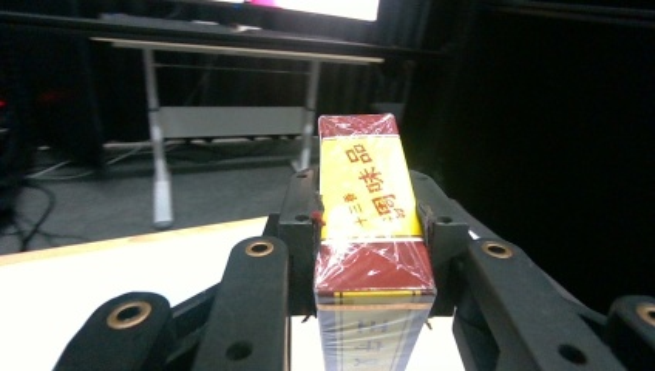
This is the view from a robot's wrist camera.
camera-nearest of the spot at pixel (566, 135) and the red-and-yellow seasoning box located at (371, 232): The red-and-yellow seasoning box located at (371, 232).
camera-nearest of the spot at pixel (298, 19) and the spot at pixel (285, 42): The spot at pixel (285, 42).
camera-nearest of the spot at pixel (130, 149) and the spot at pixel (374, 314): The spot at pixel (374, 314).
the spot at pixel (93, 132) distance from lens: 4.7 feet.
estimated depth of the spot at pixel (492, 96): 4.2 feet.
